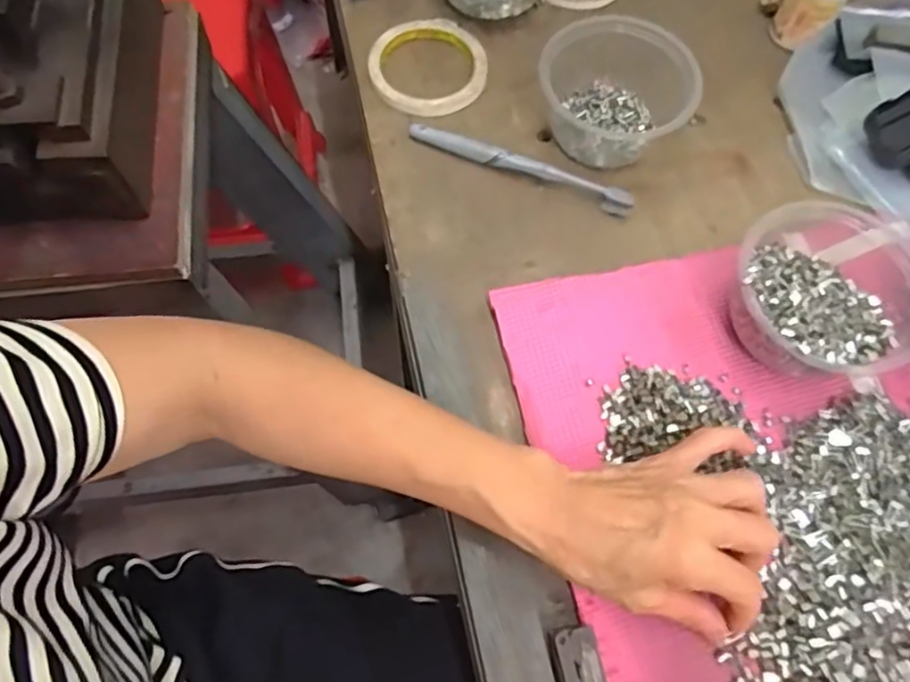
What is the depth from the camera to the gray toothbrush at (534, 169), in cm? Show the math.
Edges: (410, 125), (634, 207)
Physical size across the view ≈ 18.8 cm
Apparent size = √((634 − 410)² + (207 − 125)²) = 239 px
Focal length ≈ 640 px
Depth = focal length × physical size ÷ apparent size = 640 × 18.8 ÷ 239 = 50.3 cm
